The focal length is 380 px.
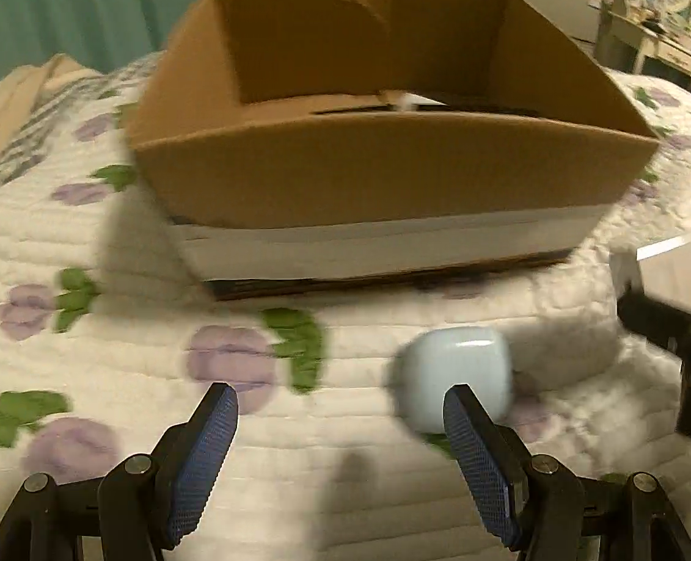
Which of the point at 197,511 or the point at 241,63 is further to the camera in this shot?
the point at 241,63

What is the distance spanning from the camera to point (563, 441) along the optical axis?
5.67 inches

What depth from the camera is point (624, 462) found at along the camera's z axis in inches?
5.01

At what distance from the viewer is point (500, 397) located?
15.2cm

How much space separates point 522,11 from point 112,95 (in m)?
0.39

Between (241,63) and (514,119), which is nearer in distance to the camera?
(514,119)

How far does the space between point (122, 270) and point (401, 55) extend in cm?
25.4

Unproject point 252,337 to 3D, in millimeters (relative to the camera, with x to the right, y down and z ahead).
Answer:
(-47, 29, 185)

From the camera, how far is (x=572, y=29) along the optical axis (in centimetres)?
116.8

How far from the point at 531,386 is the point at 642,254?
83mm

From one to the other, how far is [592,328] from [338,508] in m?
0.16

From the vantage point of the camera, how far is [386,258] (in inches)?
6.69

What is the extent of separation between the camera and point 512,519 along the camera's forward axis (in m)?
0.06

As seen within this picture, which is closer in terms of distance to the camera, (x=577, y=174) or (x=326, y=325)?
(x=577, y=174)

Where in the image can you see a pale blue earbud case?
[453, 378]

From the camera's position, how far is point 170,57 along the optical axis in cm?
14.1

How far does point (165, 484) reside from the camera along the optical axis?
64 millimetres

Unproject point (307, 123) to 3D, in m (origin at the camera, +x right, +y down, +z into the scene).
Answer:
(-0.011, -0.047, 0.104)
